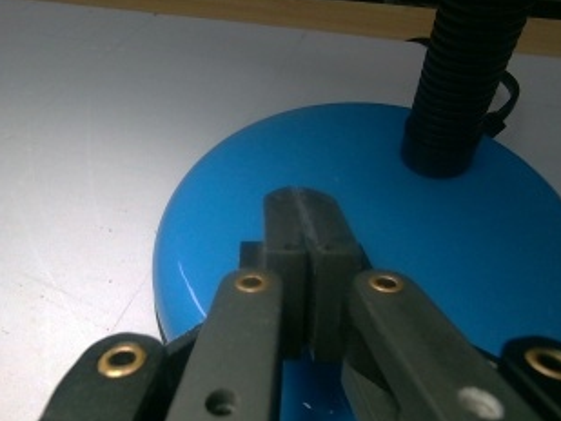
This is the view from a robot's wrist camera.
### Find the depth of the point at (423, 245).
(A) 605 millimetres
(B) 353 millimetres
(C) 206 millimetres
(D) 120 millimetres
D

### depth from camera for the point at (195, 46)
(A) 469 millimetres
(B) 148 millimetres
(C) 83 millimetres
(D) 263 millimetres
D

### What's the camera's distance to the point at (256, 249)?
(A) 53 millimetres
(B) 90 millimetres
B

